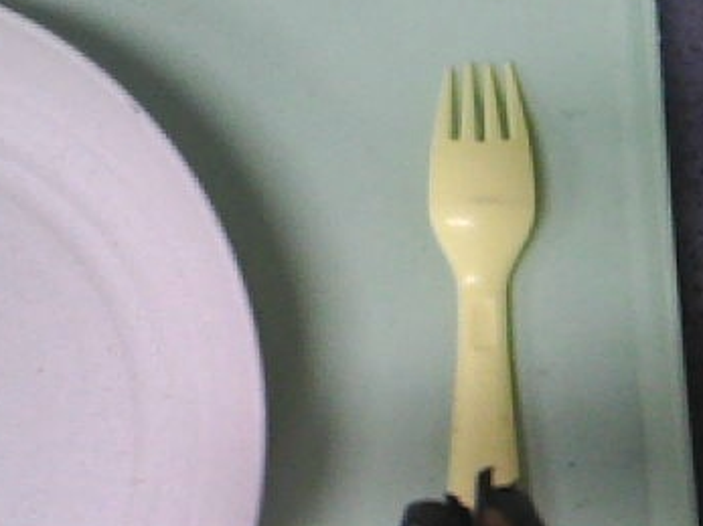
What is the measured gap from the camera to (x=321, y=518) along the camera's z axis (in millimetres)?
238

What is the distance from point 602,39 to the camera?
0.815 feet

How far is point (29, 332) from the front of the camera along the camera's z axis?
257 millimetres

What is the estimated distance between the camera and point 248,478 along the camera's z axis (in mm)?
216

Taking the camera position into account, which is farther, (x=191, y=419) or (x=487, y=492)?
(x=191, y=419)

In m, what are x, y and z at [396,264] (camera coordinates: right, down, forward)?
(0.011, 0.000, 0.247)

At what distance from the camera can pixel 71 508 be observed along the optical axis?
9.72 inches

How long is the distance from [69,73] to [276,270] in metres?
0.07

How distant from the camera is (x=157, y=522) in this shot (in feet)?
0.80

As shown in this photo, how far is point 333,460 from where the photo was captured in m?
0.24

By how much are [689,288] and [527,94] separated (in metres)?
0.06

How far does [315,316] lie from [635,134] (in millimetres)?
91

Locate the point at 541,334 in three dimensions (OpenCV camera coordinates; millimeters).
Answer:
(46, 17, 237)

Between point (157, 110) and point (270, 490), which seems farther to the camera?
point (157, 110)

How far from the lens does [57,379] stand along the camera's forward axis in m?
0.25

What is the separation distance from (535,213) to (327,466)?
8.0 cm

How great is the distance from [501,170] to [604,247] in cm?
3.1

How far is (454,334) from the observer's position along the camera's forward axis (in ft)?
0.79

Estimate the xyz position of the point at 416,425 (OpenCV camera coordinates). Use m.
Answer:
(0.016, 0.039, 0.238)

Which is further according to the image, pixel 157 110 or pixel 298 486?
pixel 157 110
